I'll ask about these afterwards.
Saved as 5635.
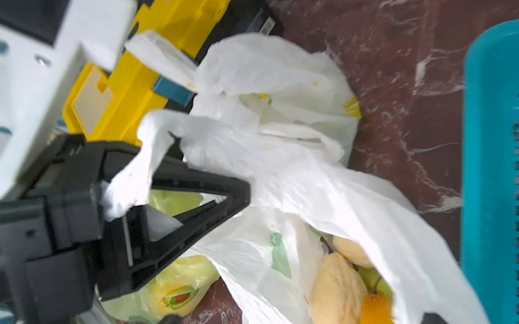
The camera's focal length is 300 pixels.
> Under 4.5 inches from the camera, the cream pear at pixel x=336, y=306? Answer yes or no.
No
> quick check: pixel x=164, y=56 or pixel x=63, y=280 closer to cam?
Pixel x=63, y=280, by the look of it.
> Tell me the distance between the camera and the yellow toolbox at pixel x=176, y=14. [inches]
16.0 inches.
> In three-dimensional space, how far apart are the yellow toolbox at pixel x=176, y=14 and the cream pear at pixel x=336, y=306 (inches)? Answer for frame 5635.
14.9 inches or so.
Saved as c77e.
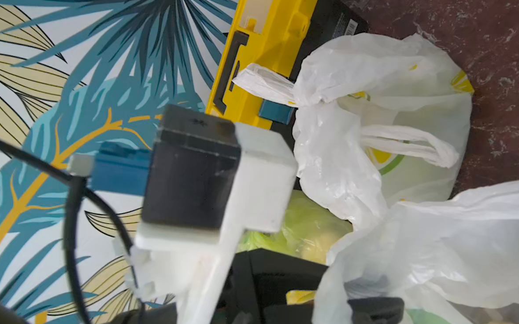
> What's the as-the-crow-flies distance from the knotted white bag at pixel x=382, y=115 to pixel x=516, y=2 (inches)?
Best guess: 8.2 inches.
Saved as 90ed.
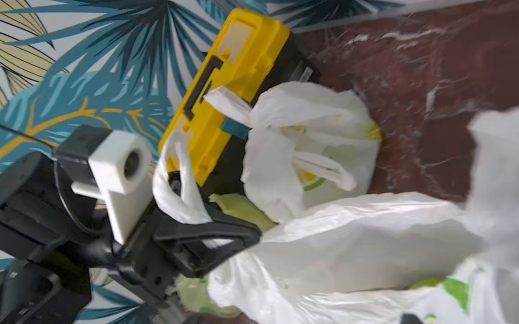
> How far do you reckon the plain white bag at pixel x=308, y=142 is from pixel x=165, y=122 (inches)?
17.6 inches or so.
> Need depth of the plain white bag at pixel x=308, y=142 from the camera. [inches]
17.2 inches or so.
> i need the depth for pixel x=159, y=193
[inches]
Pixel x=159, y=193 sits about 9.0 inches away.
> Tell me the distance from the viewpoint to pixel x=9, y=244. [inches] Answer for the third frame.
The depth is 10.8 inches.
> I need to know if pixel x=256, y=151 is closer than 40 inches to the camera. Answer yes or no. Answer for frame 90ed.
Yes
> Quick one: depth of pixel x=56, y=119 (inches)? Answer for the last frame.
I'd estimate 25.1 inches.
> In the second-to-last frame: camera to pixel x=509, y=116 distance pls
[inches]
Its depth is about 11.8 inches.
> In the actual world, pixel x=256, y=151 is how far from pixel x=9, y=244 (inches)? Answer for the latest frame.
Just about 10.6 inches.
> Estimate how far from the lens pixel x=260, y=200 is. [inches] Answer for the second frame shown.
It's about 3.8 inches away.
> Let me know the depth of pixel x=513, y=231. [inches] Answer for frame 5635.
I'd estimate 11.0 inches.
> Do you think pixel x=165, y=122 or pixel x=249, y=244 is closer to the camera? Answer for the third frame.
Pixel x=249, y=244 is closest.
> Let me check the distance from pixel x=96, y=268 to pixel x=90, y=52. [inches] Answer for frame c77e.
I'd say 14.6 inches.
